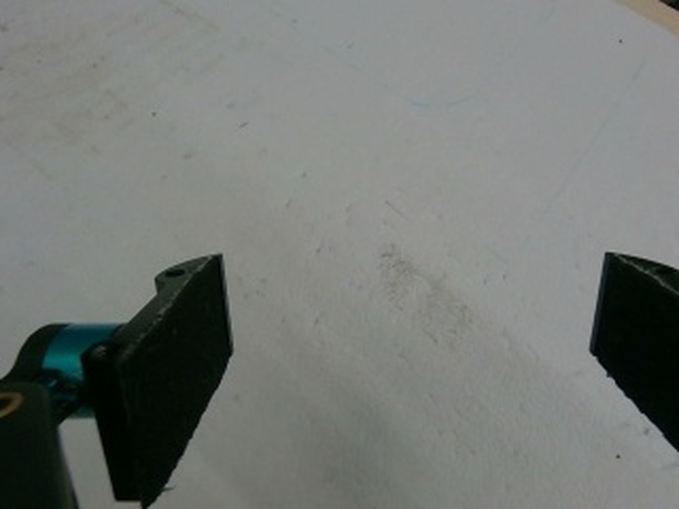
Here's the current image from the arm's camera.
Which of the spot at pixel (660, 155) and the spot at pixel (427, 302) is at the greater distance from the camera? The spot at pixel (660, 155).
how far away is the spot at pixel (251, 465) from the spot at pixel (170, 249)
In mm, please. About 96 mm.
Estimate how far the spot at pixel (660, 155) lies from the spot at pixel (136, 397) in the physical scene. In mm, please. About 306 mm.
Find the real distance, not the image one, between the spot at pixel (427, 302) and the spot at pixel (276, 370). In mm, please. About 71 mm.
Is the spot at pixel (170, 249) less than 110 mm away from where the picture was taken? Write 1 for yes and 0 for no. 0
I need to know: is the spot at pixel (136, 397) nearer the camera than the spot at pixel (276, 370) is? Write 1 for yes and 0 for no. 1
